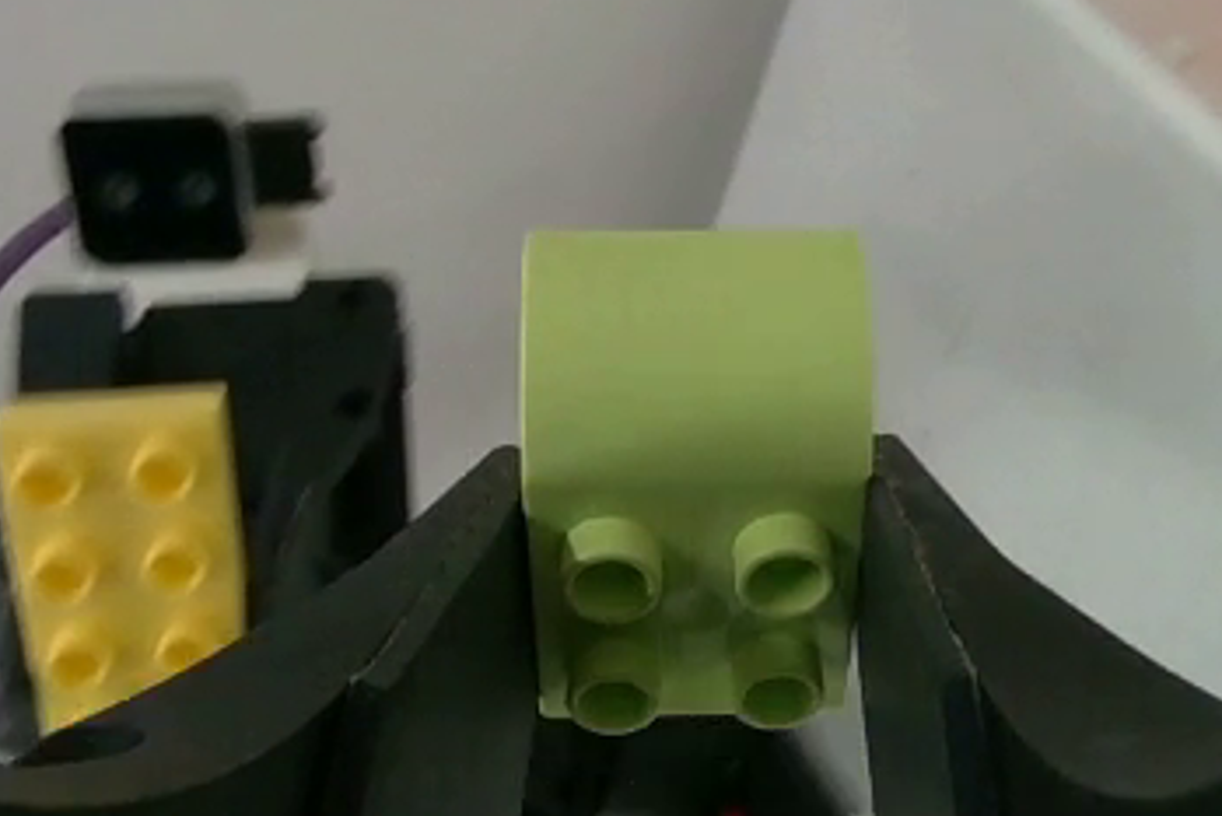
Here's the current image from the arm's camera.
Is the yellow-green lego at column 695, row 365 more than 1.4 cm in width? Yes.
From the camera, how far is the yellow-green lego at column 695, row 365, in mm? 125 mm.
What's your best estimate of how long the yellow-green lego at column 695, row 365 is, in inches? 2 in.
